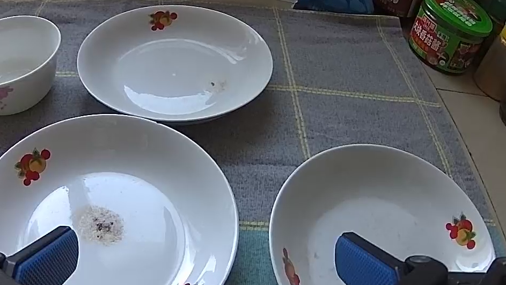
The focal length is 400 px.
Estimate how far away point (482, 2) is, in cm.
47.1
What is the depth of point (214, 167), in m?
0.279
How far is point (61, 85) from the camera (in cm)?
37.4
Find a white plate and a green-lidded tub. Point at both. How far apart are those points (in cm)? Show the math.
White plate: at (175, 63), depth ≈ 39.8 cm
Green-lidded tub: at (449, 32), depth ≈ 41.1 cm
Difference in the image plane ≈ 33.3 cm
Depth difference = 41.1 − 39.8 = 1.3 cm
Total distance = √(difference in the image plane² + depth difference²) = √(33.3² + 1.3²) = 33.3 cm
